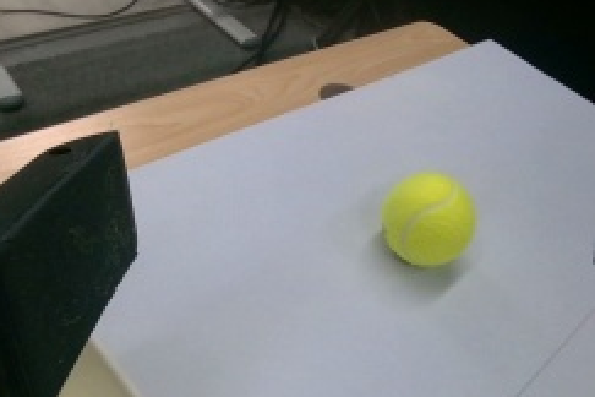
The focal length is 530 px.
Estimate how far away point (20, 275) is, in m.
0.06
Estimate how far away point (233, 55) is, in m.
1.79
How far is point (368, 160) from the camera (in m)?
0.46
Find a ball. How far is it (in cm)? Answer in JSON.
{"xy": [427, 216], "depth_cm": 34.8}
